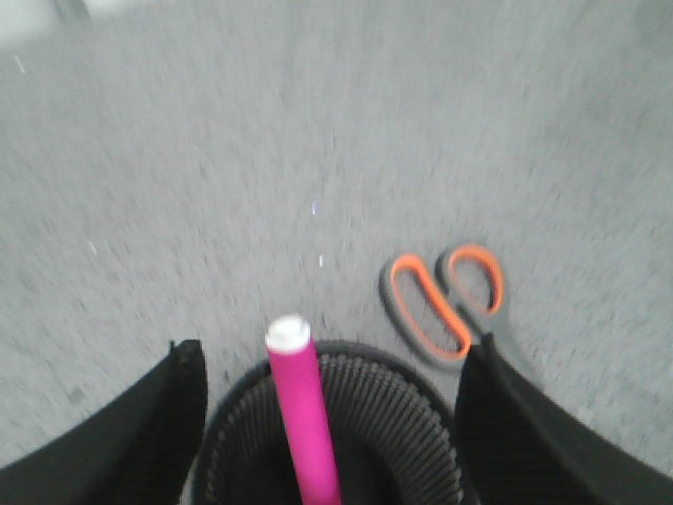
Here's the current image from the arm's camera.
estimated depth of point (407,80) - 16.7 inches
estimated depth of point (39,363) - 10.5 inches
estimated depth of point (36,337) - 10.8 inches
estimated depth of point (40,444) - 9.6 inches
